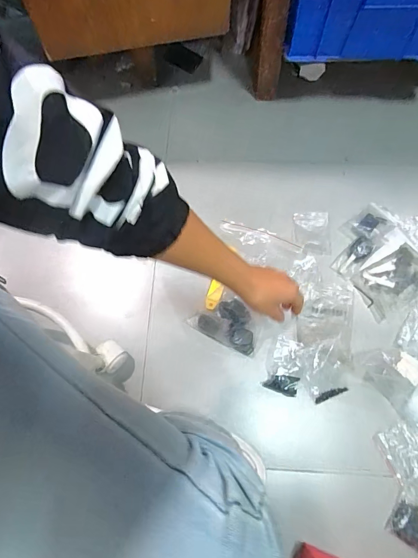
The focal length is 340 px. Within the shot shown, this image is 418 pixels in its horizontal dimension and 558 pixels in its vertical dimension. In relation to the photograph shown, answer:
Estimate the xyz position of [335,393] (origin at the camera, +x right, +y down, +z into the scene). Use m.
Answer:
(0.214, 0.193, 0.585)

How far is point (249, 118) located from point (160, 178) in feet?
1.945

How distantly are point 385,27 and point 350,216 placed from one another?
13.30 inches

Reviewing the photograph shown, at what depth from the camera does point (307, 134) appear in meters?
0.737

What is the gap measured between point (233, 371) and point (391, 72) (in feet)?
2.448

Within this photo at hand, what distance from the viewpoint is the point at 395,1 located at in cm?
58.8

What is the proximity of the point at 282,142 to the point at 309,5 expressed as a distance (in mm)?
230

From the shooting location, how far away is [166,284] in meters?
0.654

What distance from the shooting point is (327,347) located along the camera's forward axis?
0.582 metres

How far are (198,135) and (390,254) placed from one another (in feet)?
1.577

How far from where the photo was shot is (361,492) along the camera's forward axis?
1.752ft

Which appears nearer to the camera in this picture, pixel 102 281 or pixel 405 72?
pixel 102 281

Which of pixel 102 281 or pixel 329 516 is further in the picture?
pixel 102 281

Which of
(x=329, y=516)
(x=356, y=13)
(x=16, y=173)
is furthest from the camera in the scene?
(x=356, y=13)

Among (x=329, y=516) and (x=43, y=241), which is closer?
(x=329, y=516)

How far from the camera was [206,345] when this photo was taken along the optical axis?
2.042 ft

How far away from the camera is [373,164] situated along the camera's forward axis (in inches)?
28.68

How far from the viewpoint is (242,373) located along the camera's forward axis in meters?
0.607

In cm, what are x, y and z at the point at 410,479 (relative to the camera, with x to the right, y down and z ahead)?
(31.1, 30.9, 53.6)

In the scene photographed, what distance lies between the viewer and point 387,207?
0.711 meters

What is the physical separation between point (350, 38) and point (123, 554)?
0.813 metres

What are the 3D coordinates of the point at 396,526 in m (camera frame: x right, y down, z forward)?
(0.276, 0.364, 0.510)

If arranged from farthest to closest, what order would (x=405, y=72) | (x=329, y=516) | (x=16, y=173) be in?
1. (x=405, y=72)
2. (x=329, y=516)
3. (x=16, y=173)
